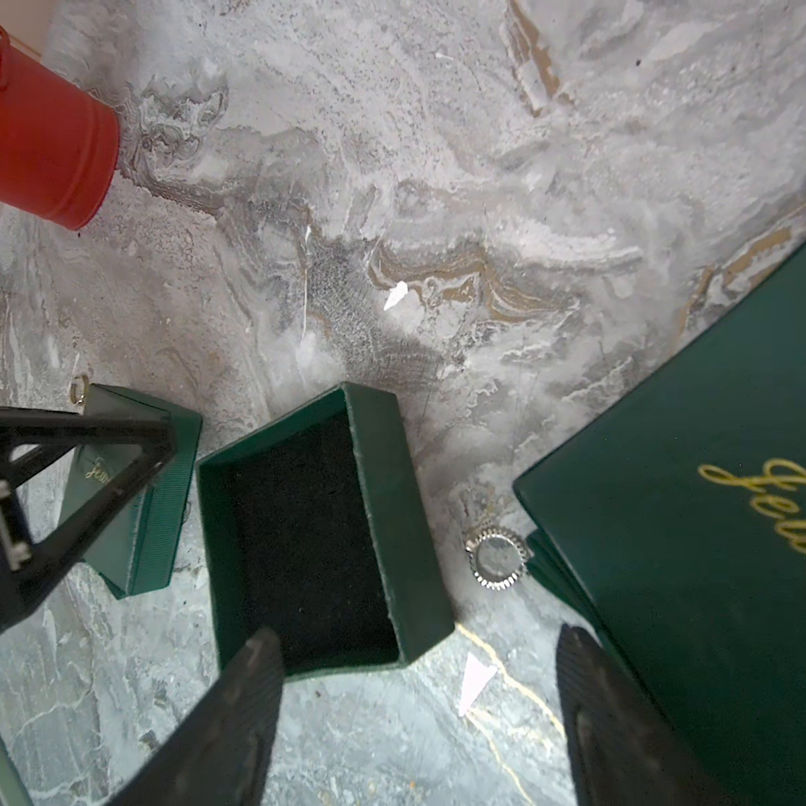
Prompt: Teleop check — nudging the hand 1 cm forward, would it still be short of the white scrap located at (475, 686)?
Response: yep

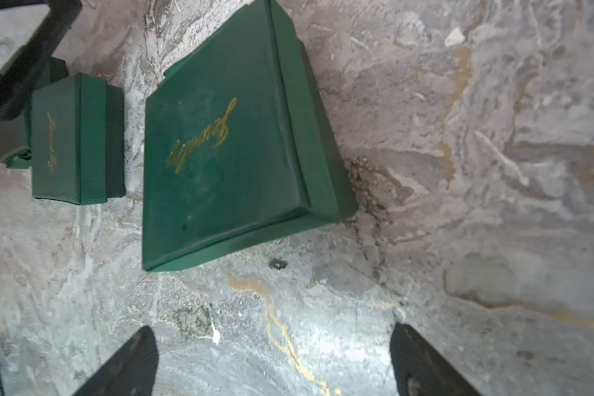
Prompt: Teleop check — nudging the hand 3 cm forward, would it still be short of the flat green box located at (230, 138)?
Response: yep

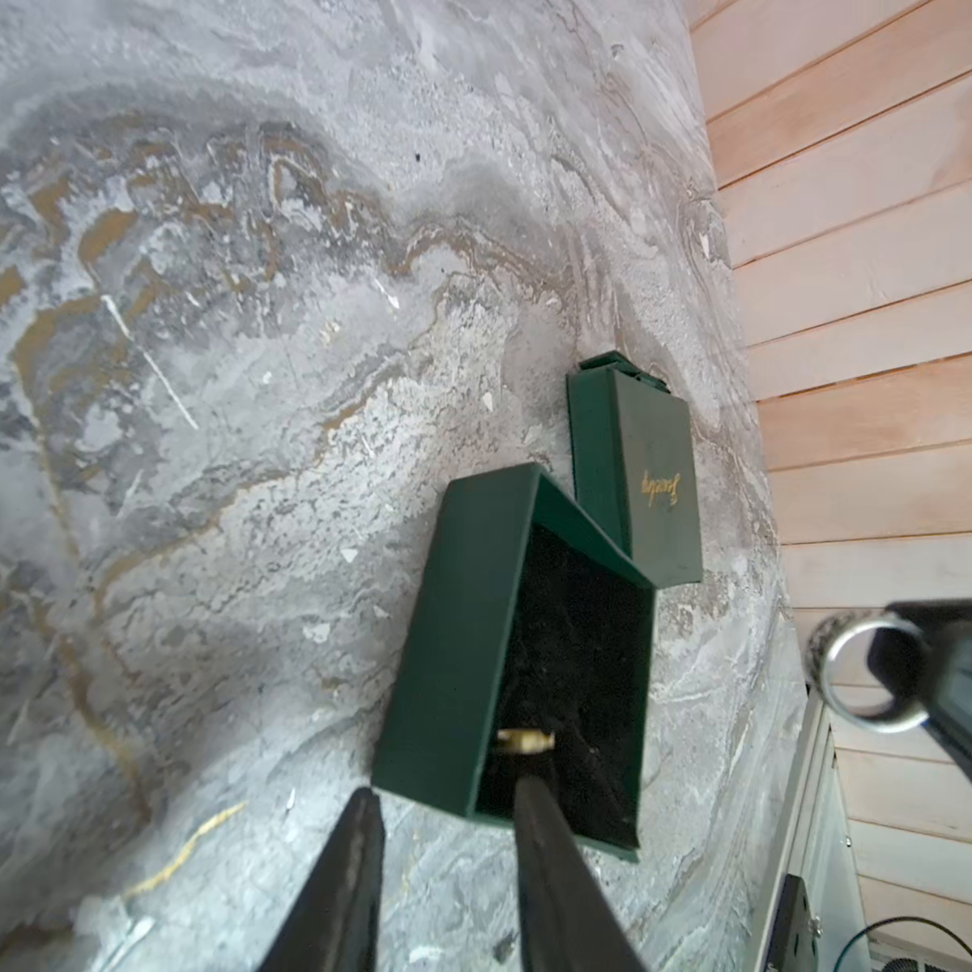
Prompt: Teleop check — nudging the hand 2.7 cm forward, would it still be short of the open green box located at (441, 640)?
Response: yep

